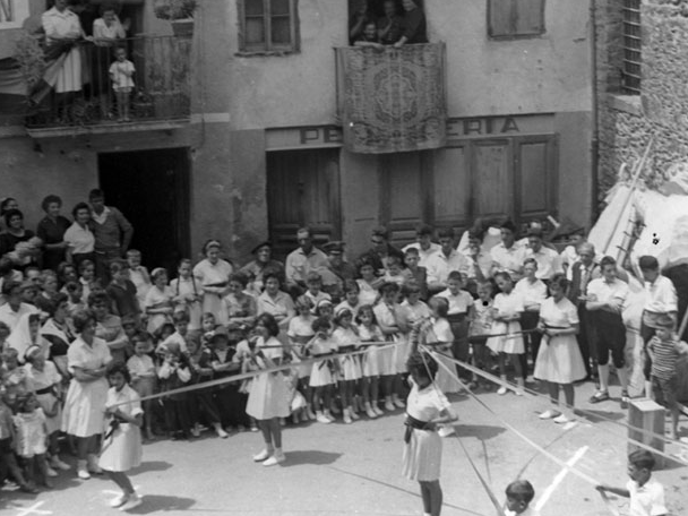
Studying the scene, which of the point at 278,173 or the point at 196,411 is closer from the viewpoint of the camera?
the point at 196,411

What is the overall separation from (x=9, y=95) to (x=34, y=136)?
0.57 metres

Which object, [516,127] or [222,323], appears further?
[516,127]

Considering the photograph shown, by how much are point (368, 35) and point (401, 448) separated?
272 inches

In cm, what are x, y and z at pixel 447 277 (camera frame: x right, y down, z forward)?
(122, 23, 1767)

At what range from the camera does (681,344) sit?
15.1 metres

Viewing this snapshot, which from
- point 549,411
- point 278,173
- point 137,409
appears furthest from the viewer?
point 278,173

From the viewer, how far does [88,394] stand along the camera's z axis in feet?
46.5

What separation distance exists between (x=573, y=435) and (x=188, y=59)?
23.3 ft

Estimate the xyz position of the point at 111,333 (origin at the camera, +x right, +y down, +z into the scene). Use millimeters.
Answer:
(-2364, 765, 15265)

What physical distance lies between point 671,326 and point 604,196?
5.85m

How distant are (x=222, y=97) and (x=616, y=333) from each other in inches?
253

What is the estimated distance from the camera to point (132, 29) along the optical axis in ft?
63.8

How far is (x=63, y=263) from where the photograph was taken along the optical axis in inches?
701

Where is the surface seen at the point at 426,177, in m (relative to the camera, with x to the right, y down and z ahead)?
(1.13, -1.11, 20.68)

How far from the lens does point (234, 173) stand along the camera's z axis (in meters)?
20.0

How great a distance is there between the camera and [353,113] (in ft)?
65.3

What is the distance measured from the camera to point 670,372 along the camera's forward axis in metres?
15.0

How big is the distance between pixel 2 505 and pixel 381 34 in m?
8.90

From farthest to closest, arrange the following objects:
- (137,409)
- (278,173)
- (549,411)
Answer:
1. (278,173)
2. (549,411)
3. (137,409)

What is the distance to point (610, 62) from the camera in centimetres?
2057

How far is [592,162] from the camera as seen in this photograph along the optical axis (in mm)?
20947

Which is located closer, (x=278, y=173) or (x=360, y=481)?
(x=360, y=481)
